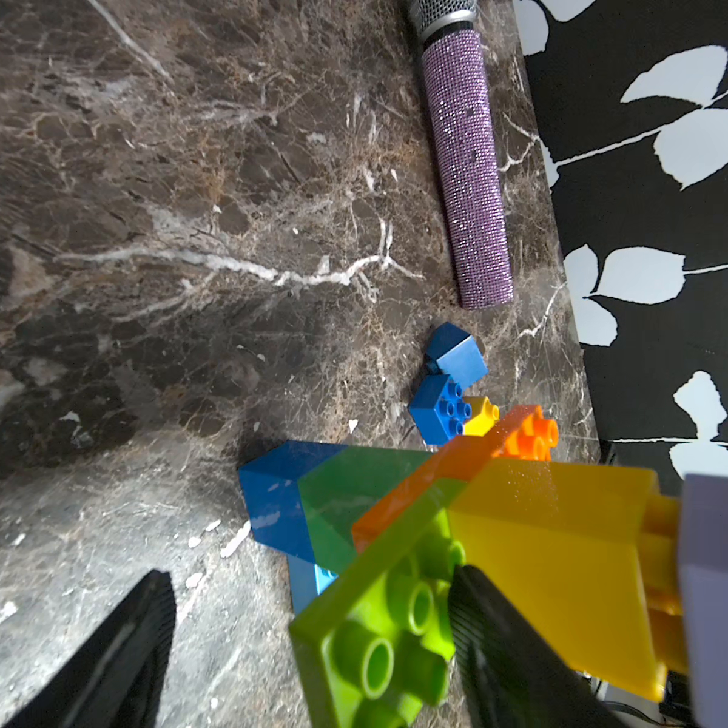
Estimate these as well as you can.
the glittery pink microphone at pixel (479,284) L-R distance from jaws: 0.133 meters to the right.
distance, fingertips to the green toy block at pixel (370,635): 0.022 meters.
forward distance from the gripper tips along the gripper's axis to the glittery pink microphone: 0.236 meters.
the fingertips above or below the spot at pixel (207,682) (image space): Above.
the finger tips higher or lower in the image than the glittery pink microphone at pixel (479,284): Lower.
